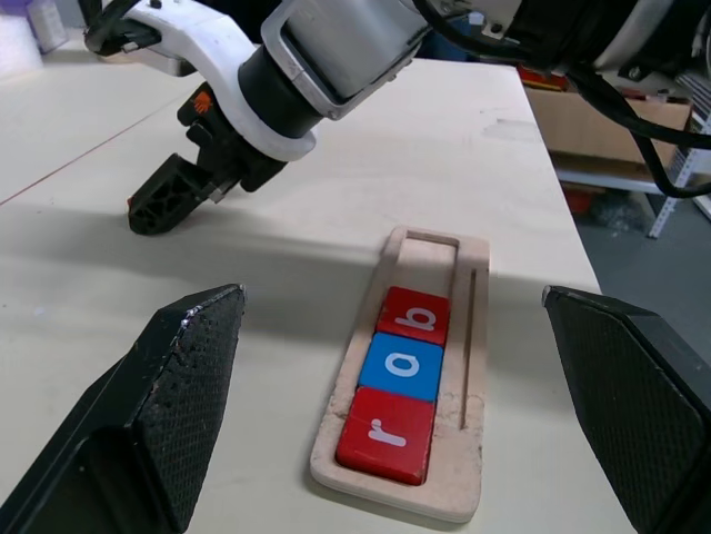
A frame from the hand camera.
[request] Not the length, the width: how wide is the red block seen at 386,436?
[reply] 3.1 centimeters
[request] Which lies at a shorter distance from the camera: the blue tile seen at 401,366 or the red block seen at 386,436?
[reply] the red block
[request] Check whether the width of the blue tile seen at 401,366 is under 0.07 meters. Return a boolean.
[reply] true
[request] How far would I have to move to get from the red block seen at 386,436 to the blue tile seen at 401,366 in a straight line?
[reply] 3.4 centimeters
